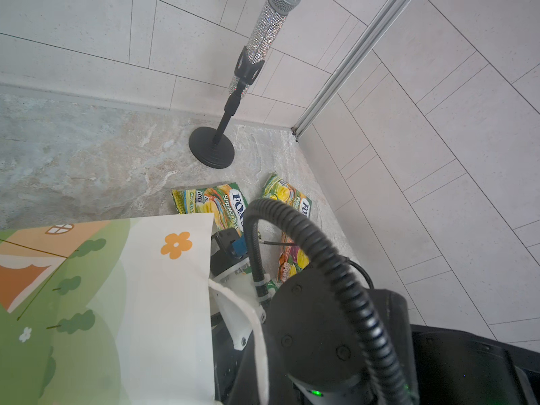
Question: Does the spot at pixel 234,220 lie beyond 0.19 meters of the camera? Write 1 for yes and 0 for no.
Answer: 1

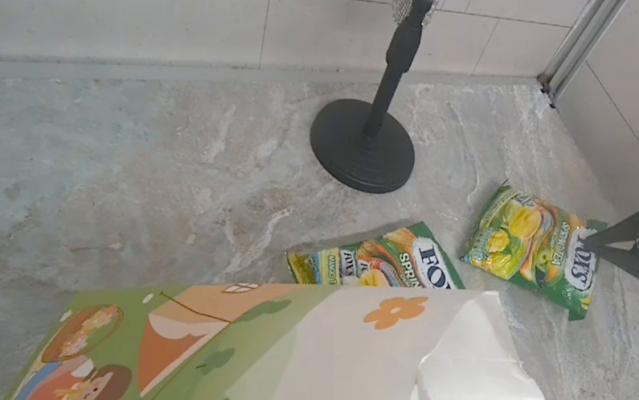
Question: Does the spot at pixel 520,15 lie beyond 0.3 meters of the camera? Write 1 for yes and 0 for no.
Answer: 1

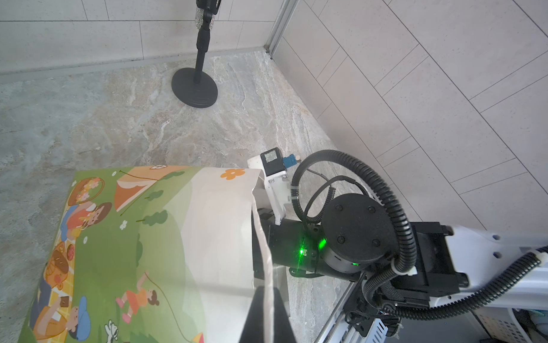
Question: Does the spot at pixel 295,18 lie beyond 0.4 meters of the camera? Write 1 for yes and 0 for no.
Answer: 1

